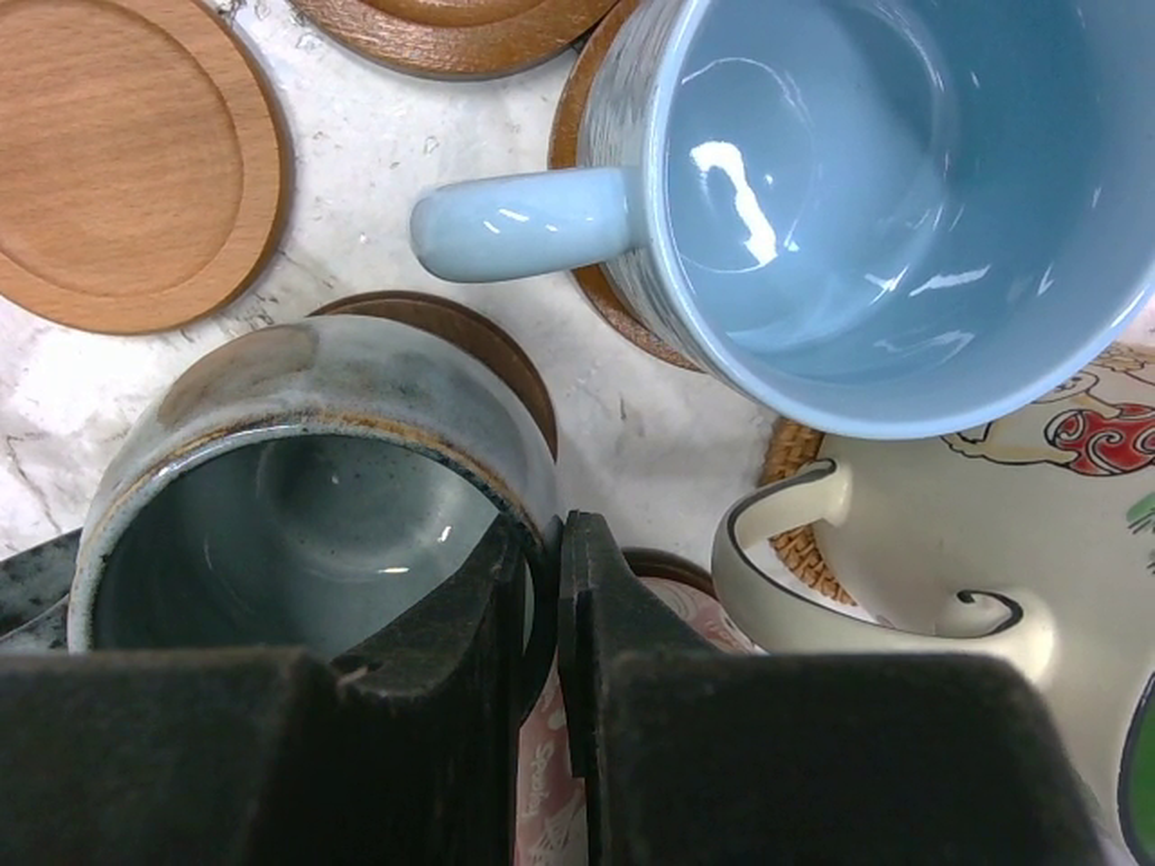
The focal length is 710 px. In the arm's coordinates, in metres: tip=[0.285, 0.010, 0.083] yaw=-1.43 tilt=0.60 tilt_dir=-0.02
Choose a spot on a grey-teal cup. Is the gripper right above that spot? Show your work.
Grey-teal cup: at (331, 460)
Going straight down, the gripper lands at: (530, 438)
Gap right in the image ≈ -0.053 m
Gap up in the image ≈ 0.002 m
Image right, in the arm's axes = (cos(yaw), sin(yaw)) = (cos(-1.43), sin(-1.43)) = (0.140, -0.990)
Image up, in the arm's axes = (-sin(yaw), cos(yaw)) = (0.990, 0.140)
Move = gap right · image right + gap up · image up = -0.053 · (0.140, -0.990) + 0.002 · (0.990, 0.140) = (-0.005, 0.053) m
Goal = tip + move = (0.285, 0.010) + (-0.005, 0.053) = (0.280, 0.063) m
Length of the move = √((-0.005)² + 0.053²) = 0.053 m
Lined up (within 0.02 m)? 0.053 ≥ 0.02, so no
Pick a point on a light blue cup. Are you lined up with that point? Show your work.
Light blue cup: at (876, 206)
Going straight down, the gripper lands at: (530, 438)
Gap right in the image ≈ 0.091 m
Gap up in the image ≈ 0.066 m
Image right, in the arm's axes = (cos(yaw), sin(yaw)) = (cos(-1.43), sin(-1.43)) = (0.140, -0.990)
Image up, in the arm's axes = (-sin(yaw), cos(yaw)) = (0.990, 0.140)
Move = gap right · image right + gap up · image up = 0.091 · (0.140, -0.990) + 0.066 · (0.990, 0.140) = (0.078, -0.081) m
Goal = tip + move = (0.285, 0.010) + (0.078, -0.081) = (0.363, -0.071) m
Length of the move = √(0.078² + (-0.081)²) = 0.112 m
Lined up (within 0.02 m)? 0.112 ≥ 0.02, so no
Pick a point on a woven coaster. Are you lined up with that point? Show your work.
Woven coaster: at (796, 442)
Going straight down, the gripper lands at: (530, 438)
Gap right in the image ≈ 0.081 m
Gap up in the image ≈ -0.003 m
Image right, in the arm's axes = (cos(yaw), sin(yaw)) = (cos(-1.43), sin(-1.43)) = (0.140, -0.990)
Image up, in the arm's axes = (-sin(yaw), cos(yaw)) = (0.990, 0.140)
Move = gap right · image right + gap up · image up = 0.081 · (0.140, -0.990) + (-0.003) · (0.990, 0.140) = (0.008, -0.081) m
Goal = tip + move = (0.285, 0.010) + (0.008, -0.081) = (0.293, -0.071) m
Length of the move = √(0.008² + (-0.081)²) = 0.081 m
Lined up (within 0.02 m)? 0.081 ≥ 0.02, so no
